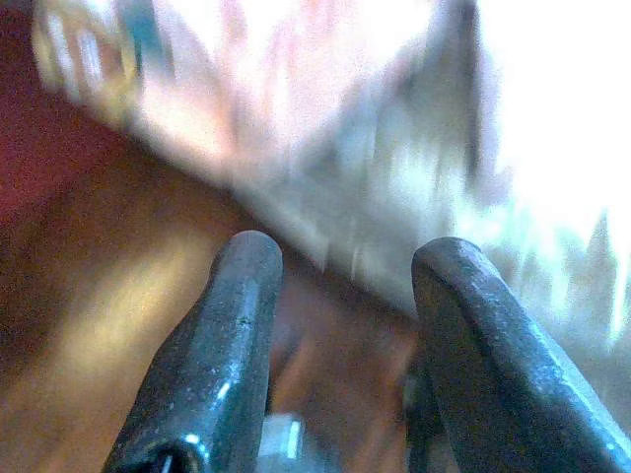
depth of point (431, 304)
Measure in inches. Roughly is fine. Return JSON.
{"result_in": 4}
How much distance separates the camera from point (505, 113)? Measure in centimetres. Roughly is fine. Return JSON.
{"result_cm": 25}
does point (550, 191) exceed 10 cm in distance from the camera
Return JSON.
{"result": true}
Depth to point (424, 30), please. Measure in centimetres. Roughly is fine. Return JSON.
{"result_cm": 21}
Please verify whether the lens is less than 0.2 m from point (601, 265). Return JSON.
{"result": false}
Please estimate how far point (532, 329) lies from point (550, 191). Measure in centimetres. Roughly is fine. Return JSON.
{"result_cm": 27}
